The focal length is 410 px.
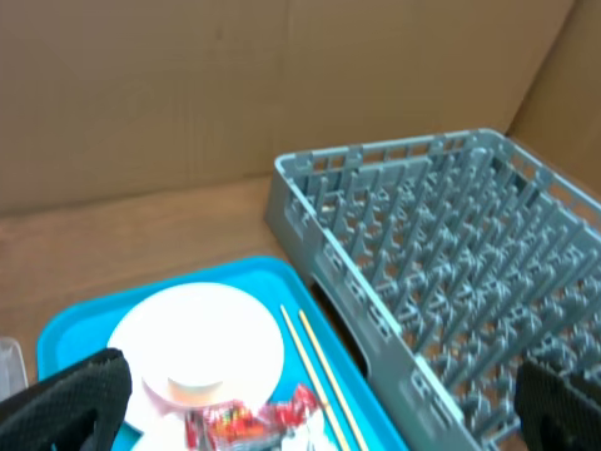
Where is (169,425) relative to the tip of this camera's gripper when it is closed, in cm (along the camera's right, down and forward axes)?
(-12.5, 15.0, 28.5)

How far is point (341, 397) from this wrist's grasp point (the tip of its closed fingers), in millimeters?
383

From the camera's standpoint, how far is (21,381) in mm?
415

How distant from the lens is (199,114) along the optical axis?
0.610m

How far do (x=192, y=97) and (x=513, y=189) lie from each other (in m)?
0.608

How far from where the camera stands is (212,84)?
58.8 cm

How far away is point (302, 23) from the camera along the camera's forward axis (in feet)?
1.921

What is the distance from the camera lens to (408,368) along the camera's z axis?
1.295ft

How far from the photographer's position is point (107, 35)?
0.494 metres

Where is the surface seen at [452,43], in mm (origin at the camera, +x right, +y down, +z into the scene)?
(281, -336, 733)

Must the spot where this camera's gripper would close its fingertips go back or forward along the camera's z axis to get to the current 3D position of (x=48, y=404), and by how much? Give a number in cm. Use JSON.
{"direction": "back", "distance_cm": 2.4}

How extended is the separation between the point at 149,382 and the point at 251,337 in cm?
12.3

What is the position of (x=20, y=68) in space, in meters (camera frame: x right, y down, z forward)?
(-0.318, -0.179, 0.480)

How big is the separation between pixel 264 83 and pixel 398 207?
11.73 inches

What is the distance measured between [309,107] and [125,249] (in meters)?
0.364

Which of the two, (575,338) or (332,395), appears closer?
(332,395)

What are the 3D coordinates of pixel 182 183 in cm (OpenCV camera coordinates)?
(-19.2, -6.8, 67.8)

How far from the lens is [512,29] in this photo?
778 millimetres

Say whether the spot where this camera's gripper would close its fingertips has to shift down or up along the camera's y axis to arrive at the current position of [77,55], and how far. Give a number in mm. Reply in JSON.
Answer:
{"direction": "up", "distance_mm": 235}

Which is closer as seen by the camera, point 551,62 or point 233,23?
point 233,23

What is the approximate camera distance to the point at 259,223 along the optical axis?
65.0 cm

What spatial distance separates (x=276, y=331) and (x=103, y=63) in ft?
1.274

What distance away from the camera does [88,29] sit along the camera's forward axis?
1.580 ft

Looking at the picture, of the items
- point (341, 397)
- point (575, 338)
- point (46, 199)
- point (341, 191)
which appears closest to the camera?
point (341, 397)

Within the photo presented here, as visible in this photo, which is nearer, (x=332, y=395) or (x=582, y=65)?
(x=332, y=395)

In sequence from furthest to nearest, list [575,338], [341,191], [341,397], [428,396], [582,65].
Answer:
[582,65] > [341,191] > [575,338] > [341,397] > [428,396]

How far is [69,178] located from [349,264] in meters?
0.418
